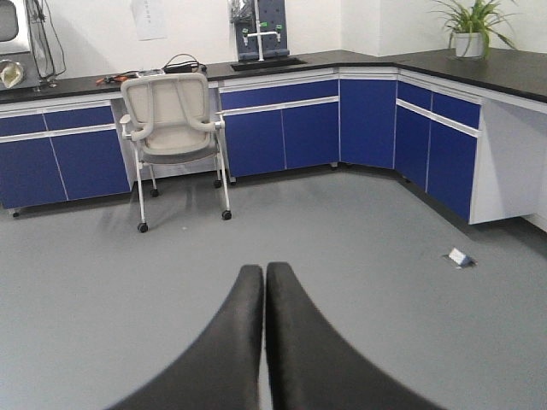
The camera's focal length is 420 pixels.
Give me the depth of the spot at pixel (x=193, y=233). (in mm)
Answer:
2266 mm
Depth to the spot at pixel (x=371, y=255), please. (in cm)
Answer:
191.7 cm
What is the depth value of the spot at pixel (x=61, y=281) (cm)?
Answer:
196.5 cm
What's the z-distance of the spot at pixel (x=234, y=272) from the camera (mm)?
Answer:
1889 mm
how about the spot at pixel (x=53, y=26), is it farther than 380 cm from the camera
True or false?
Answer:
false
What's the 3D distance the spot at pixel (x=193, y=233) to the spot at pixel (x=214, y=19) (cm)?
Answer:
165.1 cm
